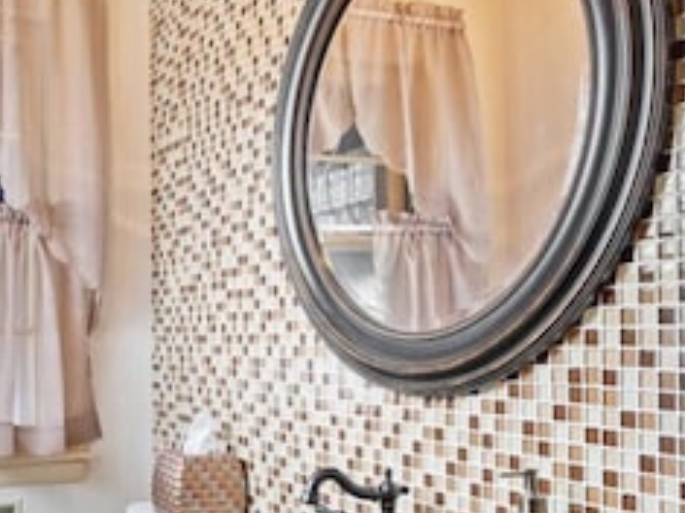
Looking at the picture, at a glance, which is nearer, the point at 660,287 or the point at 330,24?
the point at 660,287

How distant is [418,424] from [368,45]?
0.70 meters

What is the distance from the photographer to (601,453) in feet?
4.06

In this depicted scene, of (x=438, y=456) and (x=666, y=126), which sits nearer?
(x=666, y=126)

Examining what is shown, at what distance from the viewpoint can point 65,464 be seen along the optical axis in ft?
7.34

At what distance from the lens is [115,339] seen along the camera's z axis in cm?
239

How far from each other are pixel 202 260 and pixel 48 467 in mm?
722

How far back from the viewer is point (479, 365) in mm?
1386

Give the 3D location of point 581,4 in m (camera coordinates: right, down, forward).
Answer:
(0.30, -0.33, 1.31)

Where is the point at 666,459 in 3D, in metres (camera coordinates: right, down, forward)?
(0.39, 0.26, 1.17)

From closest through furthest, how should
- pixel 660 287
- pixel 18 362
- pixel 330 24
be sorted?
pixel 660 287
pixel 330 24
pixel 18 362

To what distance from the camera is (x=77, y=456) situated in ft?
7.31

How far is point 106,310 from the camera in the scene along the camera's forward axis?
7.79 ft

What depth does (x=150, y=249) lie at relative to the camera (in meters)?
2.46

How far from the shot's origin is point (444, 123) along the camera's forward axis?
60.4 inches

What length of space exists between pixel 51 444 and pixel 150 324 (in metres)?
0.49

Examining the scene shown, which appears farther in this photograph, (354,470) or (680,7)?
(354,470)

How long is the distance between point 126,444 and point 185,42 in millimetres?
1141

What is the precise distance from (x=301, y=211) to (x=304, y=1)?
1.44 feet

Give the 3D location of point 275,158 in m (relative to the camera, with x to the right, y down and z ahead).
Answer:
(-0.16, -0.21, 1.87)

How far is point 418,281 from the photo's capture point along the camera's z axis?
4.98ft

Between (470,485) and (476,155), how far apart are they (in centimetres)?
53

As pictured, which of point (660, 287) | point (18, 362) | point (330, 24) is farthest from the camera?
point (18, 362)
